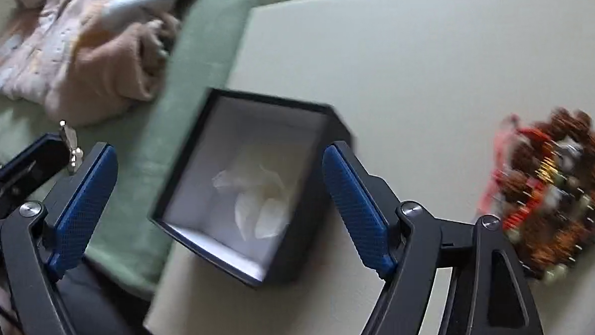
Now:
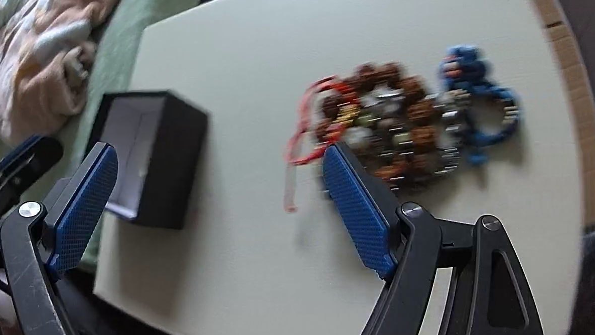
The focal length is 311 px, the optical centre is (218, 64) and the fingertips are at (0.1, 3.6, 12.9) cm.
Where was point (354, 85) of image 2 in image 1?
[549, 134]
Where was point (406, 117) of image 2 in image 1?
[588, 177]
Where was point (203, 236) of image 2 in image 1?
[323, 295]
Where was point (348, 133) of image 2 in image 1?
[544, 192]
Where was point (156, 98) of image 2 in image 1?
[297, 109]
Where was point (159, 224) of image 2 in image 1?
[273, 272]
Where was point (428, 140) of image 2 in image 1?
out of view
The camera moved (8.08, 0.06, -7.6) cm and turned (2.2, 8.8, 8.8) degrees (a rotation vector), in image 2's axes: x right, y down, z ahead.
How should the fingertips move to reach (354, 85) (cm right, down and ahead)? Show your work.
Match in image 1: (549, 134)
Lens distortion: too large to triangulate
Depth by eye ≈ 19.0 cm
Right of the camera ≈ 9.0 cm
Down from the camera ≈ 1.4 cm
Offset = (right, down, depth) - fingertips = (9.0, 1.4, 19.0) - (0.1, 3.6, 12.9) = (8.9, -2.2, 6.1) cm
Is that point where the fingertips would close? no
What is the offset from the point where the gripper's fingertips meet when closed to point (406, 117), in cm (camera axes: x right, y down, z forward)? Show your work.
Match in image 1: (588, 177)
Lens distortion: too large to triangulate
Depth by eye ≈ 16.5 cm
Right of the camera ≈ 11.6 cm
Down from the camera ≈ 3.3 cm
Offset = (right, down, depth) - fingertips = (11.6, 3.3, 16.5) - (0.1, 3.6, 12.9) = (11.5, -0.3, 3.6) cm
Is that point where the fingertips would close? no
